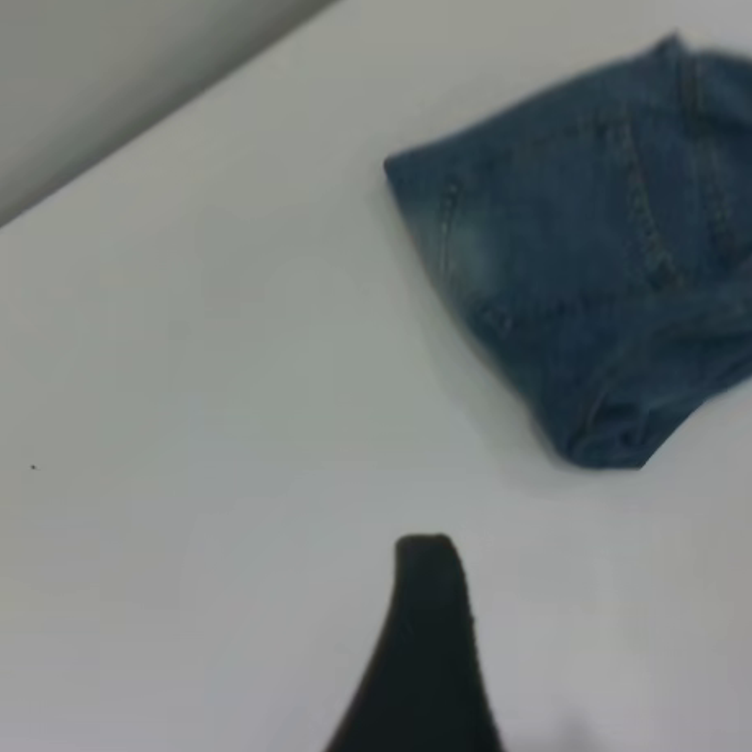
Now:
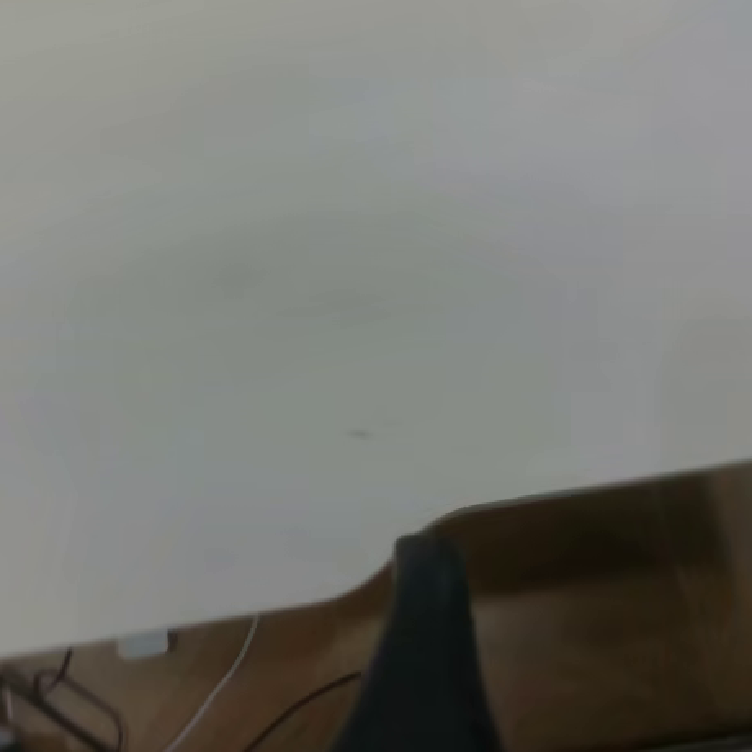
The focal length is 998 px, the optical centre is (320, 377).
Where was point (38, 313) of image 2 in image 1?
out of view
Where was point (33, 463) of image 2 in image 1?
out of view
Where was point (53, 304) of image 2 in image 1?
out of view
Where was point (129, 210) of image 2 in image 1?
out of view
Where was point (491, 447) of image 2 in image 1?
out of view
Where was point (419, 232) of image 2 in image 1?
out of view
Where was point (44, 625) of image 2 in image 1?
out of view
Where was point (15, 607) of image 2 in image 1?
out of view
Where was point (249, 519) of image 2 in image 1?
out of view
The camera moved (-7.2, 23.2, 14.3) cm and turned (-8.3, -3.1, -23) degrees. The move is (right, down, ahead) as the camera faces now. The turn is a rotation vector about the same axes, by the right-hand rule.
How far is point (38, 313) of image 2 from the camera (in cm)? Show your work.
Same point in image 1: out of view, so can't triangulate
Estimated depth ≈ 37.7 cm
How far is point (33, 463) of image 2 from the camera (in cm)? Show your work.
Same point in image 1: out of view, so can't triangulate
Estimated depth ≈ 36.4 cm
